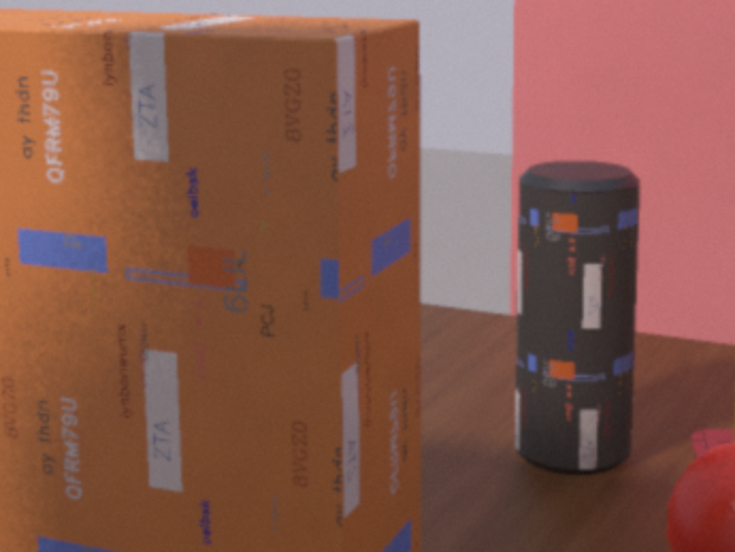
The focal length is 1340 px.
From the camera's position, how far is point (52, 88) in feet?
1.25

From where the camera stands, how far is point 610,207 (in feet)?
1.86

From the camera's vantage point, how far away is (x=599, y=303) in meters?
0.58

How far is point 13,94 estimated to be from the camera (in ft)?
1.27

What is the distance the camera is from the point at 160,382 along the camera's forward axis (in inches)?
15.44

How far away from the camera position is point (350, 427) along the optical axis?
1.243ft

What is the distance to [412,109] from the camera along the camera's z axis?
40.0 centimetres

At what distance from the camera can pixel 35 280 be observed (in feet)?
1.31
